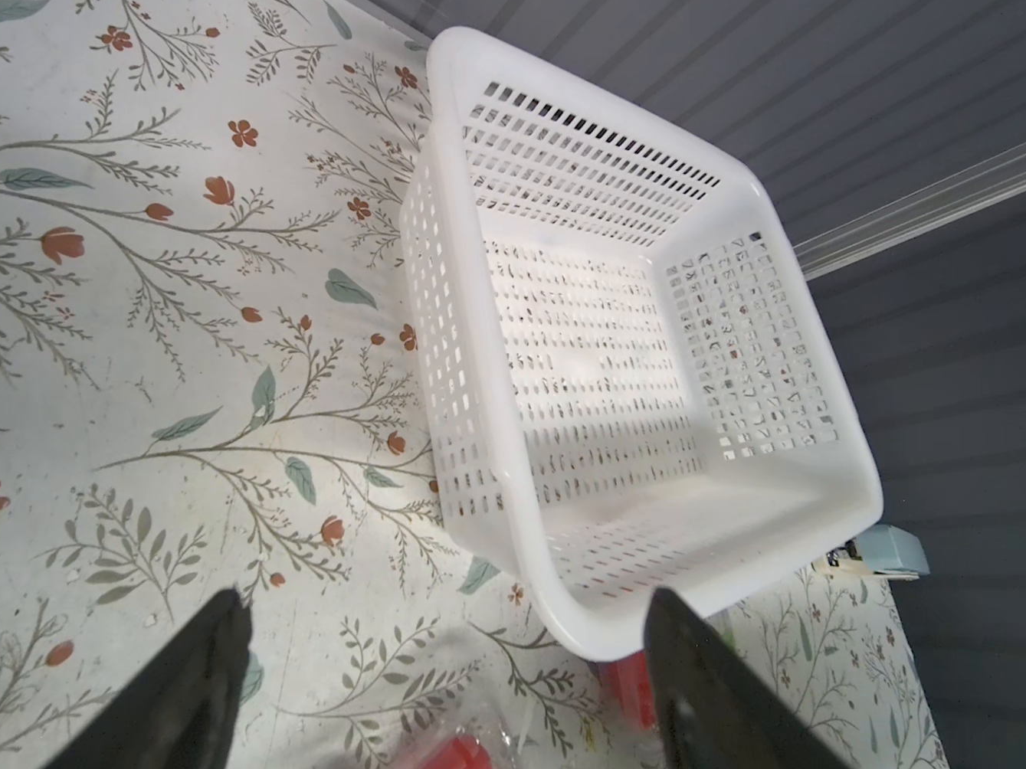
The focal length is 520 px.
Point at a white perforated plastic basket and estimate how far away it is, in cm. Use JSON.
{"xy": [650, 445], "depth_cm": 39.4}
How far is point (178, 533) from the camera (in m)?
0.207
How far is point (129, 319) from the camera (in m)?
0.223
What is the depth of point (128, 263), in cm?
23.0
